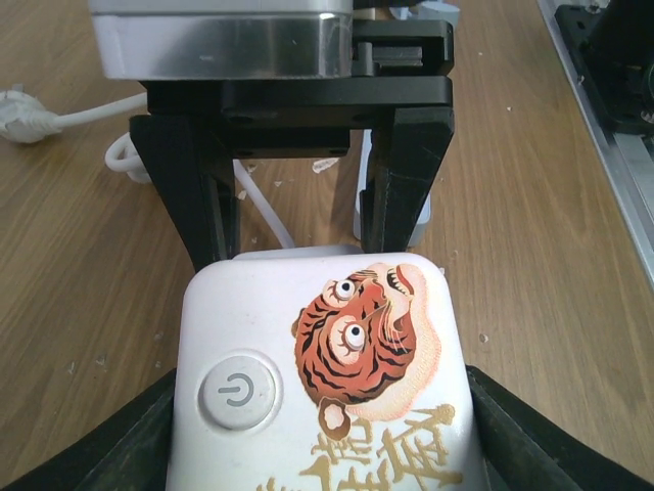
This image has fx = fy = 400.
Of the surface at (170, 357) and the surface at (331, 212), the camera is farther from the surface at (331, 212).
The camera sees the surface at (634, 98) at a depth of 33.8 cm.
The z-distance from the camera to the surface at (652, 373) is 21.0 cm.
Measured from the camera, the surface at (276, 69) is 6.9 cm away.
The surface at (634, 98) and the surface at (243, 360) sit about 41.1 cm from each other.
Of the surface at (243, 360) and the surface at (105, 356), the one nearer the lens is the surface at (243, 360).
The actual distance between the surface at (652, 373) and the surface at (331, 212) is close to 19.9 cm.
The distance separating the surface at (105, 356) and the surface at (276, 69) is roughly 19.1 cm.
